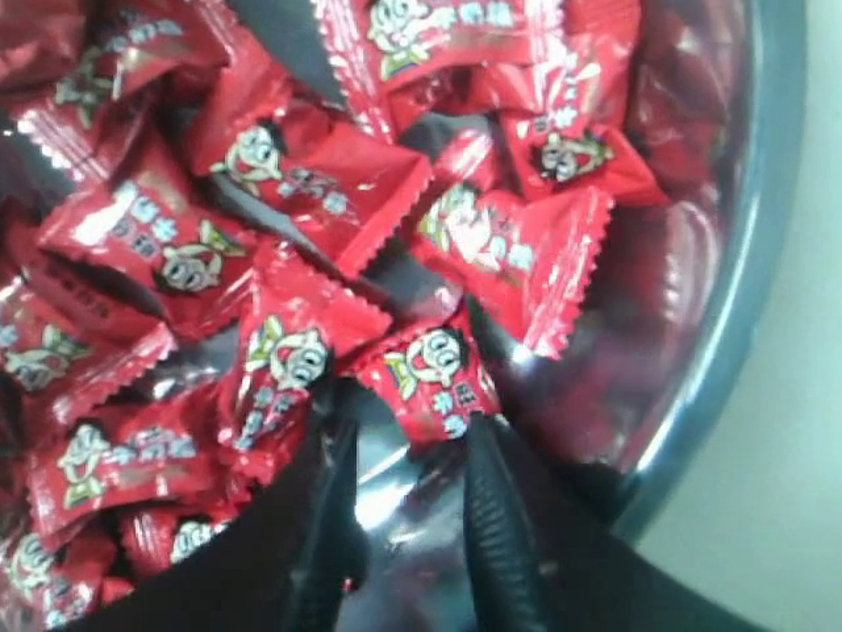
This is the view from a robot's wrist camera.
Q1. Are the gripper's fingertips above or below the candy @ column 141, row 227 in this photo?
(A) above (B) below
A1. B

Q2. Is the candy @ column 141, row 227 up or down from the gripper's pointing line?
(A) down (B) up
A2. B

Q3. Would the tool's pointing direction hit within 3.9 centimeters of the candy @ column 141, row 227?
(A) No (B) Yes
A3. A

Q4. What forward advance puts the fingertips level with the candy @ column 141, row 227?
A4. 1.0 centimeters.

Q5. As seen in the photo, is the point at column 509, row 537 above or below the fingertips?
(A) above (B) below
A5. B

